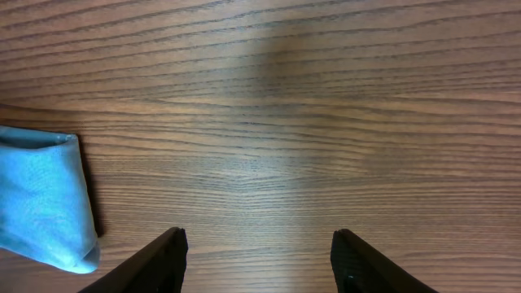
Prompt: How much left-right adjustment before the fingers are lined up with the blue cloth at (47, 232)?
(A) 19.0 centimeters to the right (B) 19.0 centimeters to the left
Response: B

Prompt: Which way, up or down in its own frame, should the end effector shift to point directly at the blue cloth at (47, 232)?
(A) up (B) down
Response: B

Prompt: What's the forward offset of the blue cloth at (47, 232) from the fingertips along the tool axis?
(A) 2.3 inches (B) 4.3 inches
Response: B

